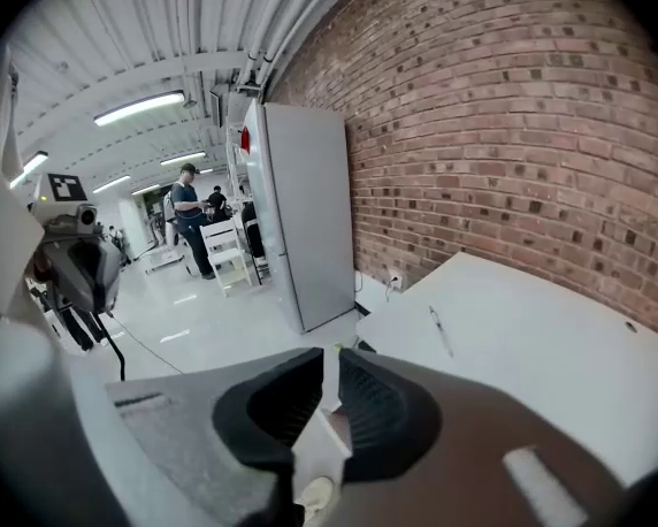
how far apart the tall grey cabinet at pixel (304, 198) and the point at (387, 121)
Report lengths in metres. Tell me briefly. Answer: Roughly 0.64 m.
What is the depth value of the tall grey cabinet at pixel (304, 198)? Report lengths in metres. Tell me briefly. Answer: The camera is 0.98 m from the tall grey cabinet at pixel (304, 198).
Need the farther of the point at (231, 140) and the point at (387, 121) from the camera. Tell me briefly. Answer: That's the point at (231, 140).
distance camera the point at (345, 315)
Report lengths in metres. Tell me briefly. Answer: Maybe 1.48 m.
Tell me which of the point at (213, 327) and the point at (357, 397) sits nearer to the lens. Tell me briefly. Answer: The closer one is the point at (357, 397).
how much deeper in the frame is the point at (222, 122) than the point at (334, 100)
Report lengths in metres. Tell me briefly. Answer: Approximately 1.73 m.
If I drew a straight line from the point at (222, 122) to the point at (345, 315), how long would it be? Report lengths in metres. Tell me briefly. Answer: Just about 4.42 m.
